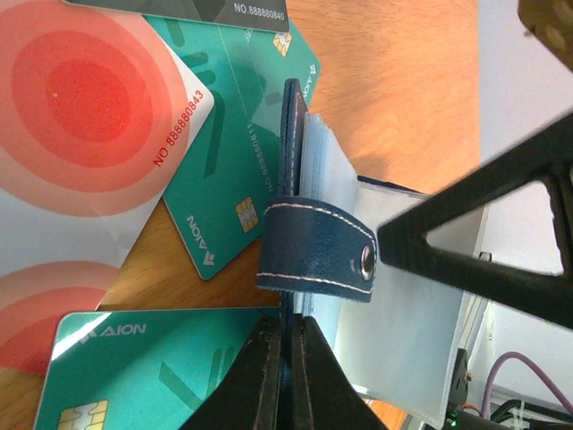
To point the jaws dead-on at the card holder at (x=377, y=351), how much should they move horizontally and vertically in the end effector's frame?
Right by 38 mm, then down by 44 mm
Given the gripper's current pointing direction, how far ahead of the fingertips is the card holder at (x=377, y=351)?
35 mm
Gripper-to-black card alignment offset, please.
Left by 12 mm, then up by 81 mm
